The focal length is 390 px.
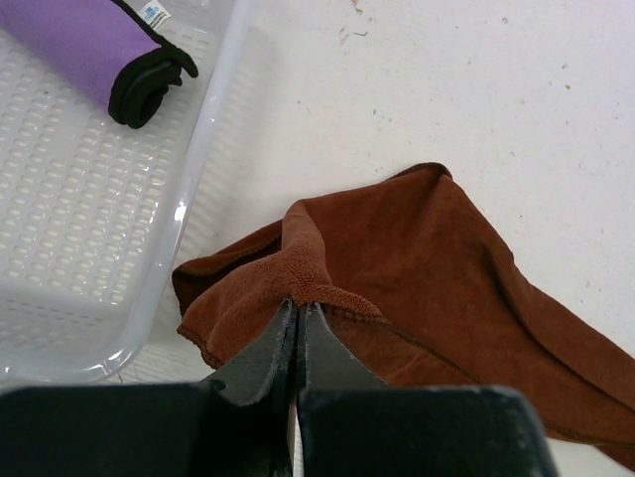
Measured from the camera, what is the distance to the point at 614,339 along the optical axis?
398mm

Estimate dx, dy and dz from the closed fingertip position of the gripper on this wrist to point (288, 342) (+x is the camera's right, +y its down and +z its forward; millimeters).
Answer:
(-1, 2, -46)

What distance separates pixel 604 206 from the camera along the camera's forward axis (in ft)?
1.405

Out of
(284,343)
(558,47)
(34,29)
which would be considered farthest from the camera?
(558,47)

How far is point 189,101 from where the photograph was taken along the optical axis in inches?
13.93

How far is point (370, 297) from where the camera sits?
0.345 m

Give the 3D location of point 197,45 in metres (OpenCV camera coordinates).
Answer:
(-0.120, -0.187, 0.366)

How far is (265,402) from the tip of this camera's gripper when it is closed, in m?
0.090

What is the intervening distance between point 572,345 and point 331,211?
267mm

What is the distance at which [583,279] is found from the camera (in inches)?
15.91

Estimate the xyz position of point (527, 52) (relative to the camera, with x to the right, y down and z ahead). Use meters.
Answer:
(0.239, -0.223, 0.450)

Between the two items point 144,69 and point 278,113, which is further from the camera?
point 278,113

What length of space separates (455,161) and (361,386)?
369 millimetres

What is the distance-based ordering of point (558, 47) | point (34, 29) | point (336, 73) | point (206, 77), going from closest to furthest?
point (34, 29) < point (206, 77) < point (336, 73) < point (558, 47)

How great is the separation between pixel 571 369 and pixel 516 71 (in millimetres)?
327

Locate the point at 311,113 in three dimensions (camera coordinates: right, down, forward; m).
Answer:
(-0.013, -0.125, 0.378)

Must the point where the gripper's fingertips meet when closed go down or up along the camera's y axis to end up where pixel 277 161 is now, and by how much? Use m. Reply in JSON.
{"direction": "up", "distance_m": 0.099}

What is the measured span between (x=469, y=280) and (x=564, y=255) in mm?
124

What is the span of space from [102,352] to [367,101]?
32.0cm

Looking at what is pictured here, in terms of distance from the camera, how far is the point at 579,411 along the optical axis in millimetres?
360

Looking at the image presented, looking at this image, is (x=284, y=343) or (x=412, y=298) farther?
(x=412, y=298)

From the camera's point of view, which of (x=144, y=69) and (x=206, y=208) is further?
(x=206, y=208)

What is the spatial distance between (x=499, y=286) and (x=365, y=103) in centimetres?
22.3

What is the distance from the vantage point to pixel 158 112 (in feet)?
1.132

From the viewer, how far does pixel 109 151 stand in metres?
0.330

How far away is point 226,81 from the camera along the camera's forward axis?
0.262m

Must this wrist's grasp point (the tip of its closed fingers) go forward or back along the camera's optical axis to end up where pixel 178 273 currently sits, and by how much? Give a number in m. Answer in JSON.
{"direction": "forward", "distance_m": 0.161}
